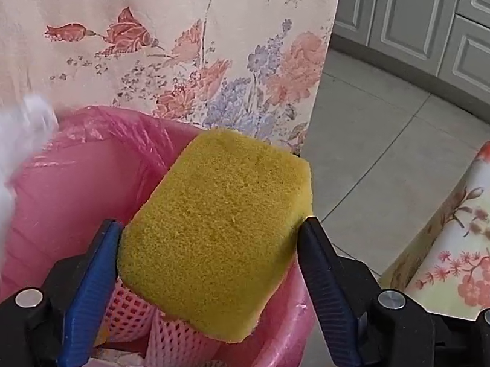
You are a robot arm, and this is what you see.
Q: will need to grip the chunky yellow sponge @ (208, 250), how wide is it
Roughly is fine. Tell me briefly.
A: Roughly 0.05 m.
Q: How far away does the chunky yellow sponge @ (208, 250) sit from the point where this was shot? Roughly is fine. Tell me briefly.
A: Looks like 0.11 m.
